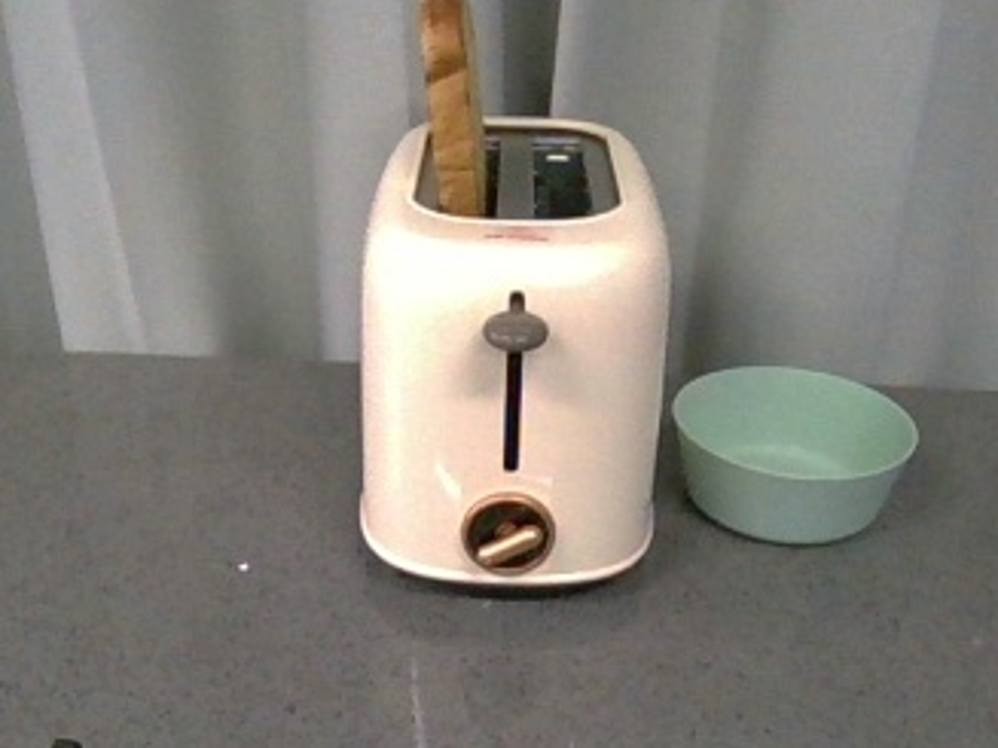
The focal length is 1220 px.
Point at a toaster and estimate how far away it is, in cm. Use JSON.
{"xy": [514, 328], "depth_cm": 45.5}
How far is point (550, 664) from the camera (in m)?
0.51
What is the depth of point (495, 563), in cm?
51.8
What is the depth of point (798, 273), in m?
0.73
